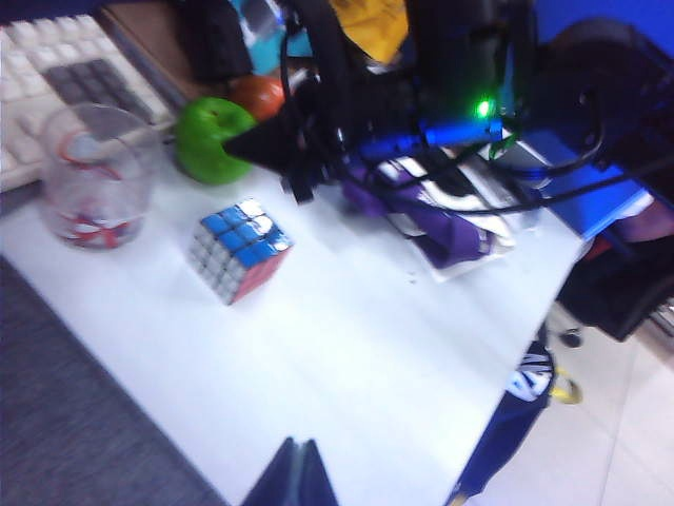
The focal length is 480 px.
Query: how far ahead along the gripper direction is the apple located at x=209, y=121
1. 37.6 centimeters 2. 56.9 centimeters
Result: 1. 37.6 centimeters
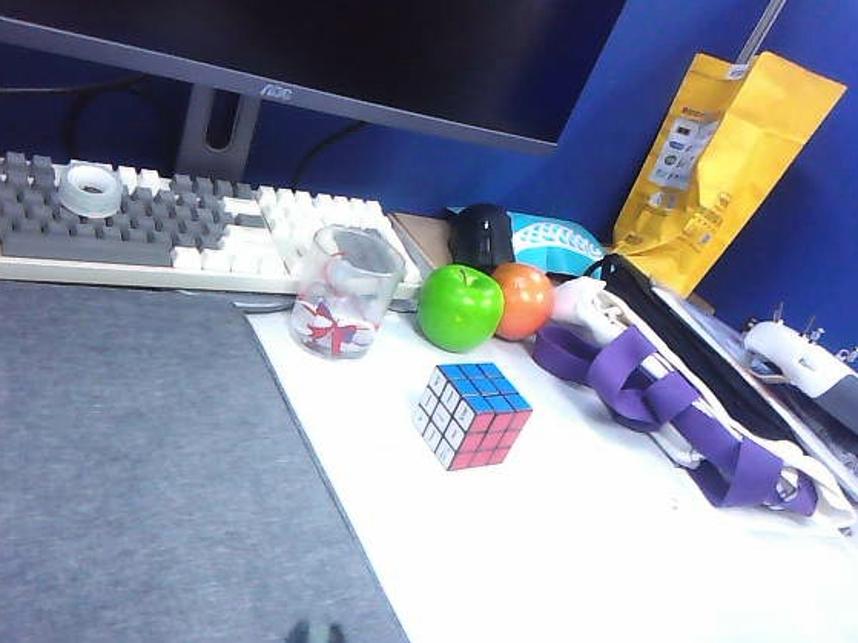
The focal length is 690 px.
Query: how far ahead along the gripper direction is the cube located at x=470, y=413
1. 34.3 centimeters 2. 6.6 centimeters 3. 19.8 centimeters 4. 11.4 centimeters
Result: 1. 34.3 centimeters
